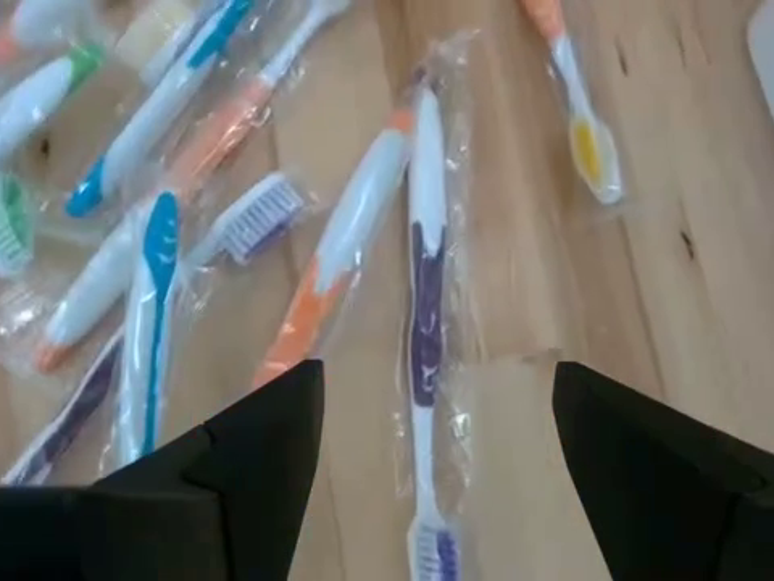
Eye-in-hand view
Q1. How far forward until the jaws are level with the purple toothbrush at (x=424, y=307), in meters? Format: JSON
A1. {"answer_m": 0.072}

